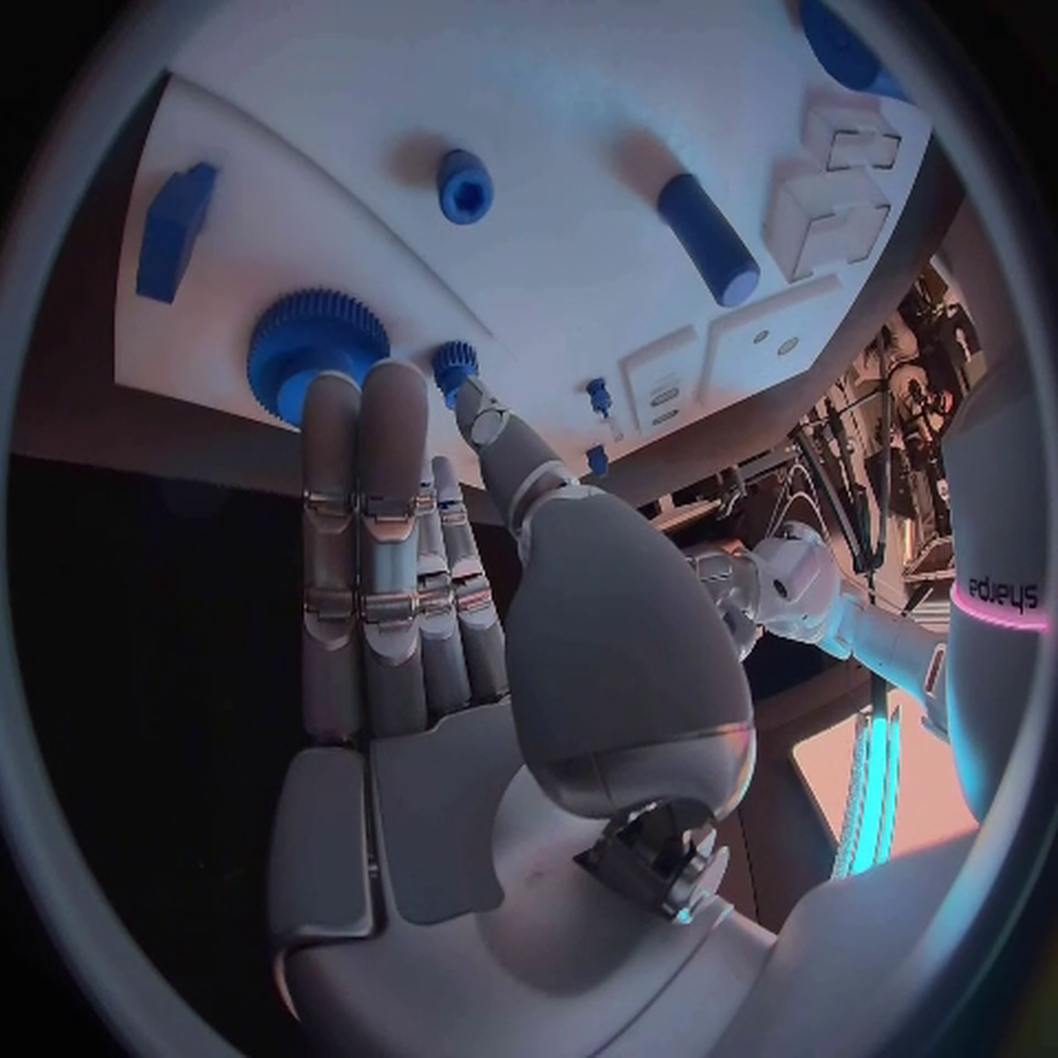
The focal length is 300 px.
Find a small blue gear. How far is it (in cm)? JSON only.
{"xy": [452, 362], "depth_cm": 12.4}
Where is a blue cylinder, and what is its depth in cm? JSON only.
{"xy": [721, 258], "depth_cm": 5.9}
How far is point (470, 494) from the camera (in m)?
0.311
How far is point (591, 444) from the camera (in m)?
0.276
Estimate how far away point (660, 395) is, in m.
0.205
